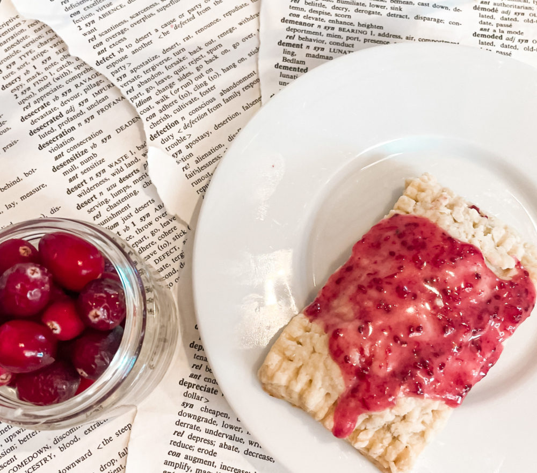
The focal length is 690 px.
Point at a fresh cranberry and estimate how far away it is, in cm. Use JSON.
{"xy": [71, 259], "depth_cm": 19.0}
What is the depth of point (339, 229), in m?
0.240
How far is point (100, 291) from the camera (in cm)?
18.8
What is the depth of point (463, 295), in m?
0.213
